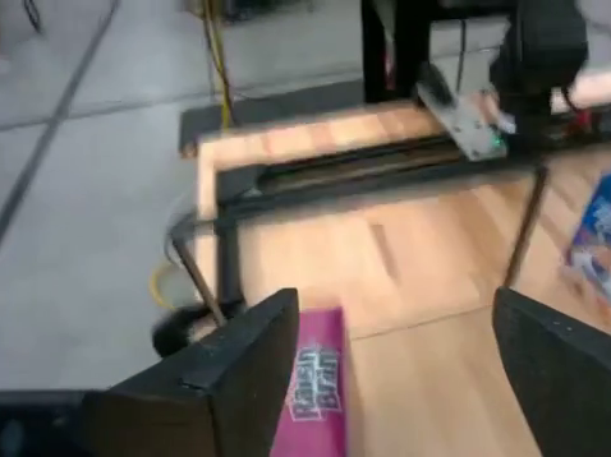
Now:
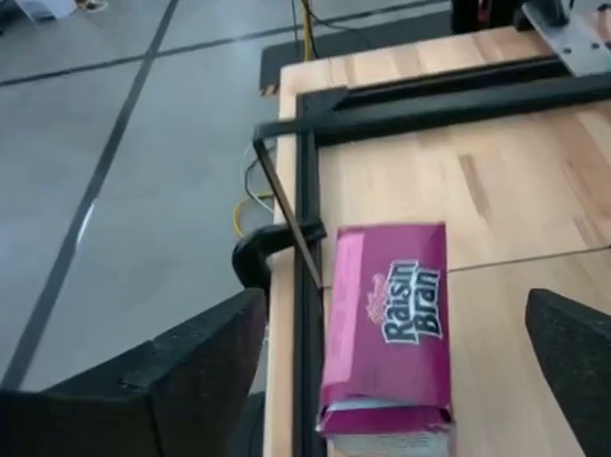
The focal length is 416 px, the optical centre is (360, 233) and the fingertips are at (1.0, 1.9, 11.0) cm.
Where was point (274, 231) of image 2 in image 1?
[193, 311]
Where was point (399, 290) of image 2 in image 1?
[304, 373]
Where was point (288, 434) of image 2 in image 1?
out of view
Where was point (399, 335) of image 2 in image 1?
[304, 413]
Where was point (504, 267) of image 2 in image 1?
[408, 329]
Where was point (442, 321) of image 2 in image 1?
[342, 394]
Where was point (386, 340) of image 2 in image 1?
[294, 419]
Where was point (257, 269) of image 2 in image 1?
[177, 344]
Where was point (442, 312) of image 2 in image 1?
[343, 385]
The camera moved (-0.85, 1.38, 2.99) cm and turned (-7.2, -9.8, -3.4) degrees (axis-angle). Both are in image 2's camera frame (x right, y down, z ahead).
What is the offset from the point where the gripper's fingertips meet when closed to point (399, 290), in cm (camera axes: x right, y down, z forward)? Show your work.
Match in image 1: (304, 373)
Lens distortion: small
With the camera's turn undone = (304, 373) rotated by (7.2, 9.8, 3.4) degrees = (370, 314)
Shift in x = 370 - 399 = -29 px
Pixels from centre = 370 - 360 = 10 px
Depth = (focal length × move right - pixels from centre × move ahead) / shift = (416 × (-0.85) - 10 × 2.99) / (-29) = (-353.6 - 29.9) / (-29) = -383.5 / (-29) = 13.2 cm
Right of the camera = (x - centre x) × depth / focal length = (399 - 360) × 13.2 / 416 = 1.2 cm
Down from the camera = (y - centre y) × depth / focal length = (290 - 233) × 13.2 / 416 = 1.8 cm
From the fingertips = (right, down, depth) - fingertips = (1.2, 1.8, 13.2) - (1.0, 1.9, 11.0) = (0.2, -0.1, 2.2) cm
Between the fingers? no
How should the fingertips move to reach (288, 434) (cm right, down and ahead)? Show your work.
Match in image 1: out of view, so can't triangulate
Depth by eye ≈ 25.5 cm
Right of the camera ≈ -4.5 cm
Down from the camera ≈ 12.5 cm
From the fingertips = (right, down, depth) - fingertips = (-4.5, 12.5, 25.5) - (1.0, 1.9, 11.0) = (-5.5, 10.6, 14.5) cm
Between the fingers? no
